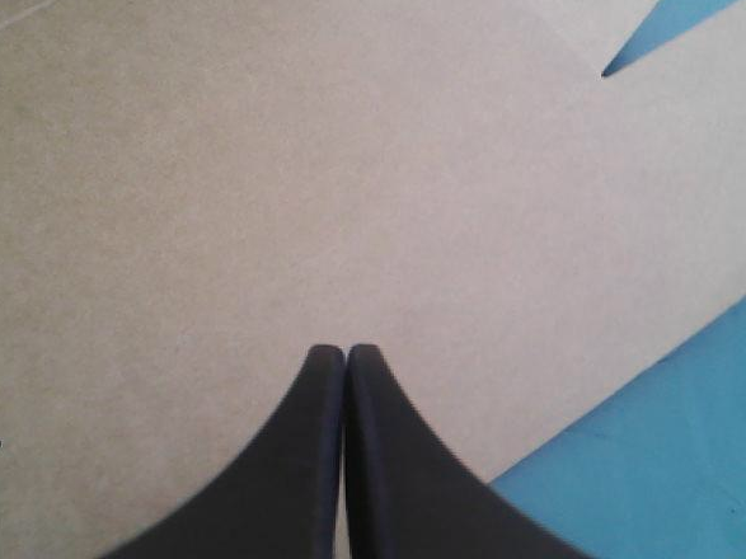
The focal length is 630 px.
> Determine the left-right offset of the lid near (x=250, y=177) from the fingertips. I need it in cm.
4.0 centimetres to the left
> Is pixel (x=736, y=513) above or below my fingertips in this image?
below
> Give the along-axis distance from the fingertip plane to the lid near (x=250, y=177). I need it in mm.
159 millimetres
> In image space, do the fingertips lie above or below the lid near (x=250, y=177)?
below
